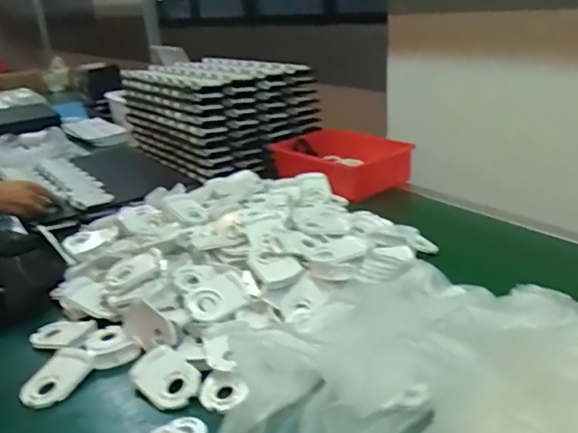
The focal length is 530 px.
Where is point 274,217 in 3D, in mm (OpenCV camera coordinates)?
(-22, 2, 834)

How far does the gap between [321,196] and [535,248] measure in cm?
42.5

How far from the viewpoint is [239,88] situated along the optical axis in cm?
128.5

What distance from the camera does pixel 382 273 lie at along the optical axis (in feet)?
2.265

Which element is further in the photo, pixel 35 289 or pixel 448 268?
pixel 448 268

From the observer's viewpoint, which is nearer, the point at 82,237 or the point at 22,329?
the point at 22,329

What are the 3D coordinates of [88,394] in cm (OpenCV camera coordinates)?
(-23.7, 21.1, 63.3)

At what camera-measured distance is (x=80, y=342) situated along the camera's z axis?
69.2 centimetres

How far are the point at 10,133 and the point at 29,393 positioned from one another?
3.888 feet

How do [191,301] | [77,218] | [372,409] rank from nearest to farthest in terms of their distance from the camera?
1. [372,409]
2. [191,301]
3. [77,218]

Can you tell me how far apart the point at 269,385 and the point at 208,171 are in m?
0.815

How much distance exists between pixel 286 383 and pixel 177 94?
2.854ft

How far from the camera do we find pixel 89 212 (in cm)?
112.3

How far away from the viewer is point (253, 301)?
2.345 ft

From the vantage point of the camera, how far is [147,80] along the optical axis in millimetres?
1375

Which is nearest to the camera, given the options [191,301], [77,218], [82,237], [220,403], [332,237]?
[220,403]

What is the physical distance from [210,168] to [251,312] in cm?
64.8

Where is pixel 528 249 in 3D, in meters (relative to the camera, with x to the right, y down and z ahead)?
(0.459, 0.064, 1.025)

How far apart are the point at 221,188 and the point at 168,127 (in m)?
0.467

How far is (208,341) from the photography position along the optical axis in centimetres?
65.0

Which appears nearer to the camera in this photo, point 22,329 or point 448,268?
point 22,329

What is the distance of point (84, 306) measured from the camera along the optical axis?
74.5 cm

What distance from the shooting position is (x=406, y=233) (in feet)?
3.046
